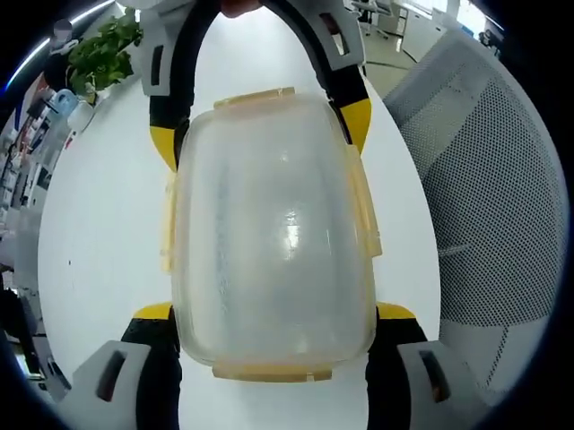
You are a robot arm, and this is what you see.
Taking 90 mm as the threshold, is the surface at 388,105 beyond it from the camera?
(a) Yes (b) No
(a) Yes
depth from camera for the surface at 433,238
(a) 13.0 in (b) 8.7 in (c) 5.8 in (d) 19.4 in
(c) 5.8 in
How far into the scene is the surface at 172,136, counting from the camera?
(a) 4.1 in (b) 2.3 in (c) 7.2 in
(a) 4.1 in
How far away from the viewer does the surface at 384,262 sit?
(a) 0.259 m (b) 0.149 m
(b) 0.149 m
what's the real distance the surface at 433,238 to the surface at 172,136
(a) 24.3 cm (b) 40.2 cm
(a) 24.3 cm
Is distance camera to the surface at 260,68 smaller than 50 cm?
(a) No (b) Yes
(b) Yes
